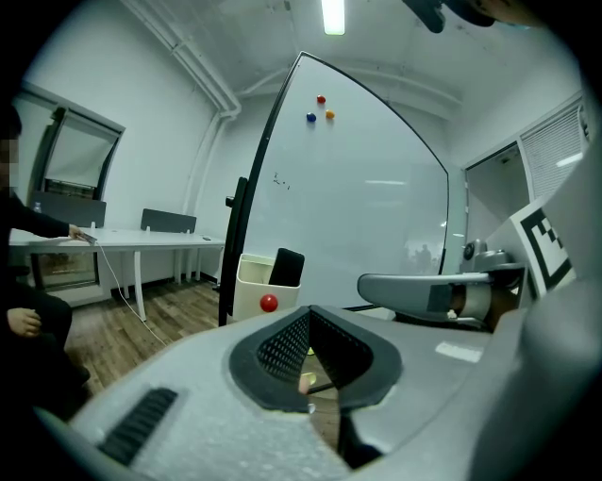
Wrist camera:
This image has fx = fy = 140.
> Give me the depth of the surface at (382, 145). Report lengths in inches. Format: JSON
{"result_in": 16.7}
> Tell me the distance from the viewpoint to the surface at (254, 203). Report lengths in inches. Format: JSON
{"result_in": 12.2}
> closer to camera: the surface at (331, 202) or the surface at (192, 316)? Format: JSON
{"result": "surface at (331, 202)"}
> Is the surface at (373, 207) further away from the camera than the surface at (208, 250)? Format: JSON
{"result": false}
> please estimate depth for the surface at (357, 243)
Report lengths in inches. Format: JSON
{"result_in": 16.5}
